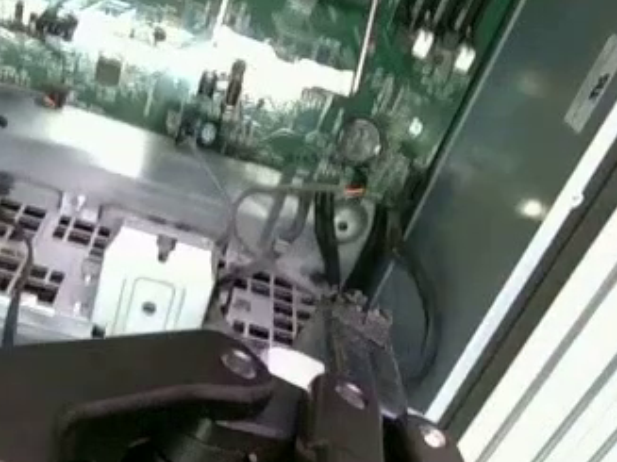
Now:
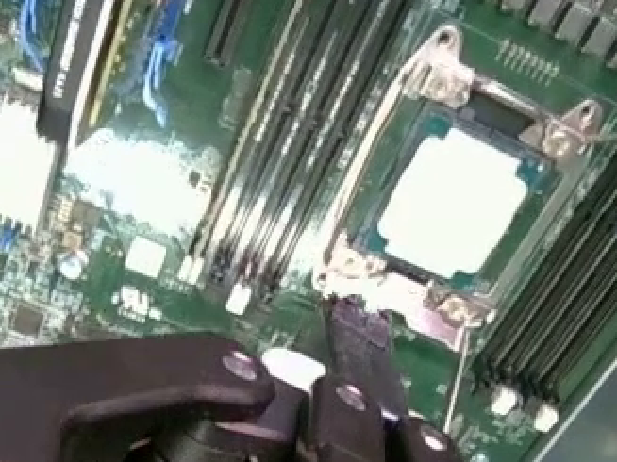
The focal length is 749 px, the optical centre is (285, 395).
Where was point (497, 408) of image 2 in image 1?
[417, 50]
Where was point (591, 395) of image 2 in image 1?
[506, 35]
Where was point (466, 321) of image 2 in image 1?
out of view
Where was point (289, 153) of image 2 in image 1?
out of view
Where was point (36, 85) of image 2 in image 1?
out of view
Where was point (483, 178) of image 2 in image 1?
out of view
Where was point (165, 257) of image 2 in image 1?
out of view
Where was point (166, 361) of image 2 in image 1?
on the gripper
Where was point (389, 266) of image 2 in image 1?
out of view
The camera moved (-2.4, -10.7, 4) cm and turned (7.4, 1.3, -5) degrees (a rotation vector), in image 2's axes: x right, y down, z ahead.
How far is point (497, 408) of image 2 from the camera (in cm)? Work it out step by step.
Same point in image 1: (417, 50)
Lens distortion: small
With the camera's turn undone = (417, 50) rotated by (-7.4, -1.3, 5) degrees = (418, 173)
Parallax in y = 173 − 408 = -235 px
Pixels from centre = 173 − 395 = -222 px
Depth = (focal length × move down − pixels from centre × move ahead) ÷ parallax = (749 × (-10.7) − (-222) × 4) ÷ (-235) = (-8014.3 − (-888)) ÷ (-235) = -7126.3 ÷ (-235) = 30.3 cm
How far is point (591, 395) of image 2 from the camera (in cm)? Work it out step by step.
Same point in image 1: (506, 35)
Lens distortion: small
With the camera's turn undone = (506, 35) rotated by (-7.4, -1.3, 5) degrees = (502, 168)
Parallax in y = 168 − 395 = -227 px
Pixels from centre = 168 − 395 = -227 px
Depth = (focal length × move down − pixels from centre × move ahead) ÷ parallax = (749 × (-10.7) − (-227) × 4) ÷ (-227) = (-8014.3 − (-908)) ÷ (-227) = -7106.3 ÷ (-227) = 31.3 cm
